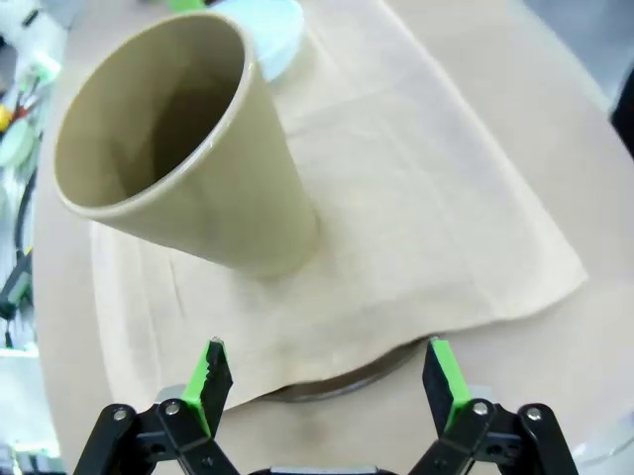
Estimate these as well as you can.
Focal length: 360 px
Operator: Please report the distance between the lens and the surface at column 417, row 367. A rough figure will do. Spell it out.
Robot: twenty-one centimetres
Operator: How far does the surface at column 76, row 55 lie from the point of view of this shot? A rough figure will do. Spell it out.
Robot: forty-two centimetres
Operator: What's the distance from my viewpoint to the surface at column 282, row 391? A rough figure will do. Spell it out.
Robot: twenty-two centimetres
